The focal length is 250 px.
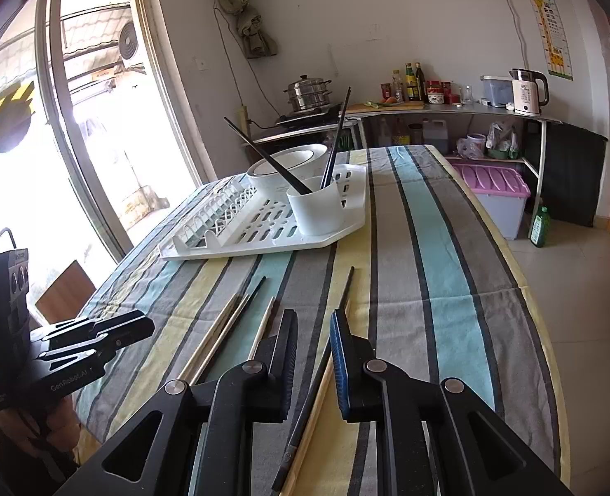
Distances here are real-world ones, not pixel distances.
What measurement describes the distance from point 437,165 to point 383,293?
362 millimetres

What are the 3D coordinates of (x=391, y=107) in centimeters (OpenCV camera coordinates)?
(42.1, -69.8, 106.6)

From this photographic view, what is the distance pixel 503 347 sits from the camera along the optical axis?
149 mm

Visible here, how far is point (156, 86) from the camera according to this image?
1.021 meters

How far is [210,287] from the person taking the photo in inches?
12.76

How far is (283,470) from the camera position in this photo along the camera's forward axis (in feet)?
0.411

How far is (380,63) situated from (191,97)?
1.139 metres

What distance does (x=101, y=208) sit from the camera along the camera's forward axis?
0.846m

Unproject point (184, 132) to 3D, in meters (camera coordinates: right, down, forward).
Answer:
(-0.664, -0.640, 1.184)

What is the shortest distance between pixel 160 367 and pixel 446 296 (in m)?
0.309

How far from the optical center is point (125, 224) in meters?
3.095

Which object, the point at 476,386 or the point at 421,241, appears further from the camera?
the point at 421,241

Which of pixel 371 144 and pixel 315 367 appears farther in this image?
pixel 371 144

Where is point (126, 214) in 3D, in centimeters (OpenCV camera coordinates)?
(-266.7, -51.4, 309.6)

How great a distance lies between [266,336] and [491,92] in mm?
1550

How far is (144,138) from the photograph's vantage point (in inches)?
93.44

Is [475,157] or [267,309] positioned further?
[475,157]

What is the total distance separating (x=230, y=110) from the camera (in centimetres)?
132.7

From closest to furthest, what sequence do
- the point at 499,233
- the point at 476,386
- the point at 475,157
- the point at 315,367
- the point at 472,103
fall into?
the point at 476,386
the point at 315,367
the point at 499,233
the point at 472,103
the point at 475,157

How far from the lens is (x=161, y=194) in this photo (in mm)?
2888

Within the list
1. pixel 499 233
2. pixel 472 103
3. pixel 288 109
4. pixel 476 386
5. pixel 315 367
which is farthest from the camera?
pixel 288 109

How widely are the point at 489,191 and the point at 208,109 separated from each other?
1.549 metres

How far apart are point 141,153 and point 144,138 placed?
9.20 inches
